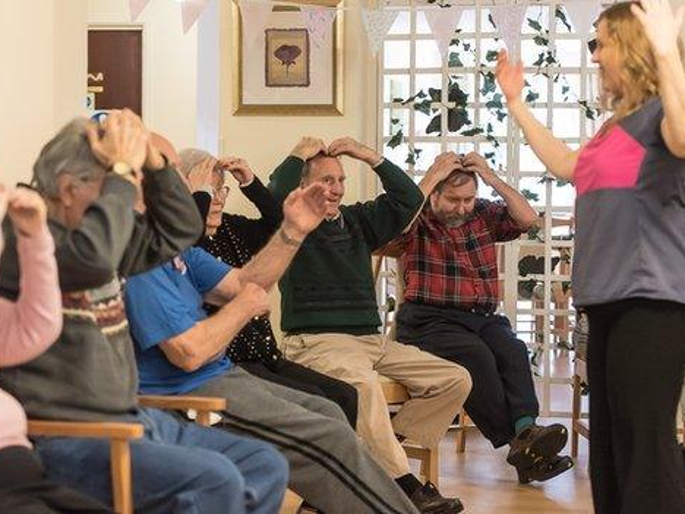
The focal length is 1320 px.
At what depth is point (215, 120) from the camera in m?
5.46

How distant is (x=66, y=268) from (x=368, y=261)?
222cm

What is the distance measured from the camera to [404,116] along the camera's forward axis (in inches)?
221

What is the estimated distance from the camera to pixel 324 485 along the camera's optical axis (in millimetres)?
3164

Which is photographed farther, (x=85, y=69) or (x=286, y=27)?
(x=286, y=27)

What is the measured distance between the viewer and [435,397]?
4.39 meters

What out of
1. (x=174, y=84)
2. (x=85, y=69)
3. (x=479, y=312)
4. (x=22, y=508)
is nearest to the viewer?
(x=22, y=508)

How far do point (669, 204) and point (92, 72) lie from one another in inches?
246

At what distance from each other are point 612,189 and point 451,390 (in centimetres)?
167

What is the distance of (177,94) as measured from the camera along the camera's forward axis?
28.9ft

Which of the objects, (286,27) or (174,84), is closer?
(286,27)

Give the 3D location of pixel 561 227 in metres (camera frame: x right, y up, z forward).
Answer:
(0.95, 0.13, 5.73)

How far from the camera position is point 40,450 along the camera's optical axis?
247 centimetres

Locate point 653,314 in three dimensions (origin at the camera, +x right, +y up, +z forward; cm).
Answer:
(66, -12, 279)

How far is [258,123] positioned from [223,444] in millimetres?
2657

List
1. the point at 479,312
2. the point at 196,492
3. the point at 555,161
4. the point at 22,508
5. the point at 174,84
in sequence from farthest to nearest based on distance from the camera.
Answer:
the point at 174,84 → the point at 479,312 → the point at 555,161 → the point at 196,492 → the point at 22,508

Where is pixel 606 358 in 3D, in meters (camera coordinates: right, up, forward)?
(0.57, -0.22, 2.87)

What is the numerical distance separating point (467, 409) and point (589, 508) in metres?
0.58

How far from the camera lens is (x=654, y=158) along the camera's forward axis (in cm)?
280

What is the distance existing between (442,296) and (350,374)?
33.1 inches

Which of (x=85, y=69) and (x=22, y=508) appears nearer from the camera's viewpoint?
(x=22, y=508)

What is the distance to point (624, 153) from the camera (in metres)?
2.83

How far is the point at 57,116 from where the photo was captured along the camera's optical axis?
11.5 ft
